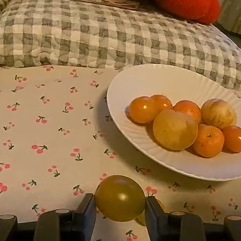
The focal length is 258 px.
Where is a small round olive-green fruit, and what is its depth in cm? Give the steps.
Location: (120, 198)
Opposite edges: (109, 219), (131, 179)
Apparent size = sqrt((131 - 109)^2 + (219 - 179)^2) = 46 px
True size: about 2.7 cm
Depth = focal length * true size / apparent size = 258 * 2.7 / 46 = 15.1 cm
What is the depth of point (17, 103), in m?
0.31
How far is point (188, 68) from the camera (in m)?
0.43
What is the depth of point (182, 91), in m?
0.37
